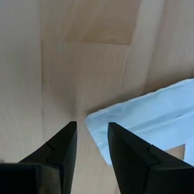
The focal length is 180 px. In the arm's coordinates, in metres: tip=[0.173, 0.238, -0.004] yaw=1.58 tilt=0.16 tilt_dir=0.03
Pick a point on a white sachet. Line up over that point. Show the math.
White sachet: at (176, 110)
Spot straight below the gripper: (91, 124)
Gap right in the picture: about 0.054 m
Gap up in the picture: about 0.010 m
Picture right, in the arm's axes = (cos(yaw), sin(yaw)) = (cos(1.58), sin(1.58)) = (-0.009, 1.000)
Picture up, in the arm's axes = (-sin(yaw), cos(yaw)) = (-1.000, -0.009)
Move = gap right * picture right + gap up * picture up = 0.054 * (-0.009, 1.000) + 0.010 * (-1.000, -0.009) = (-0.010, 0.054) m
New position = tip + move = (0.173, 0.238) + (-0.010, 0.054) = (0.163, 0.292) m
Distance to move = sqrt((-0.010)^2 + 0.054^2) = 0.055 m
Lined up before the move (within 0.02 m)? 0.055 >= 0.02, so no
